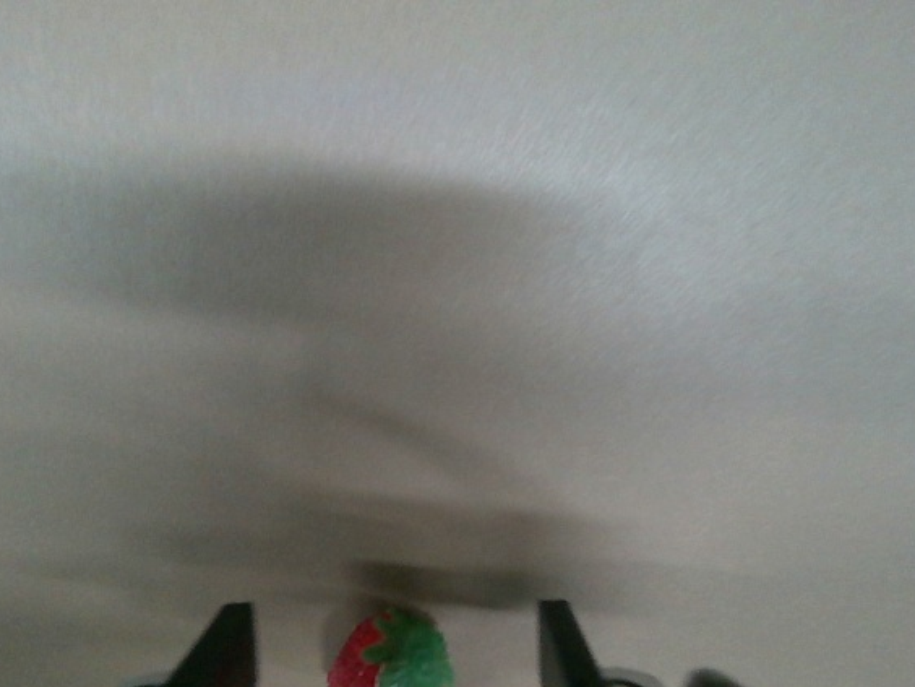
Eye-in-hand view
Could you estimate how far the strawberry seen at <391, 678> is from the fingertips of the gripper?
14 mm
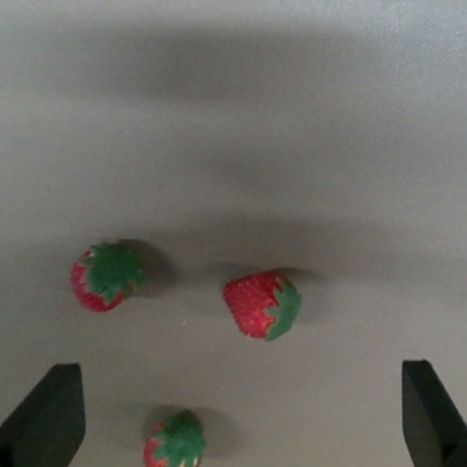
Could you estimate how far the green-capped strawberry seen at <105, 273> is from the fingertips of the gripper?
121 mm
